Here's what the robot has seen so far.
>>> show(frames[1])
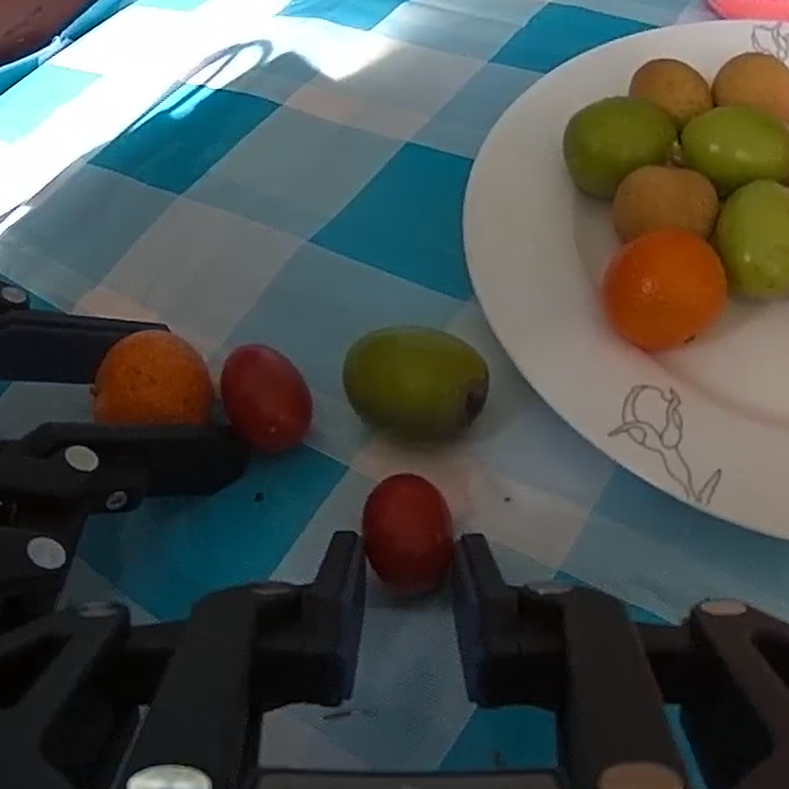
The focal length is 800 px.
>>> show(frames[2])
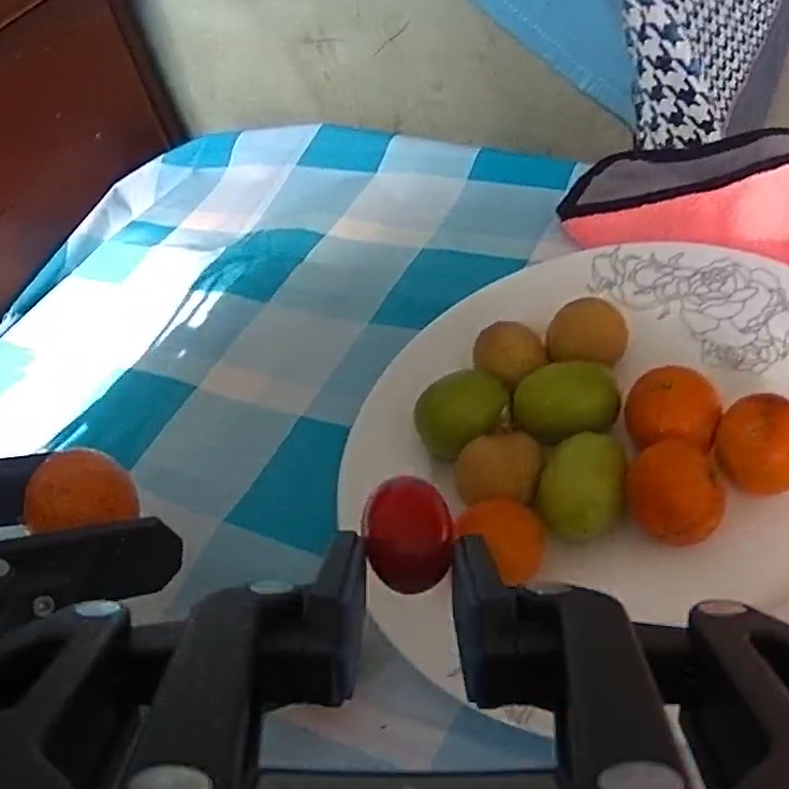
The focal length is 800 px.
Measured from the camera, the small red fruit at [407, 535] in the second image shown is 13.8 centimeters away.
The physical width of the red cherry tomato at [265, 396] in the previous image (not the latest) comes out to 2.1 centimeters.
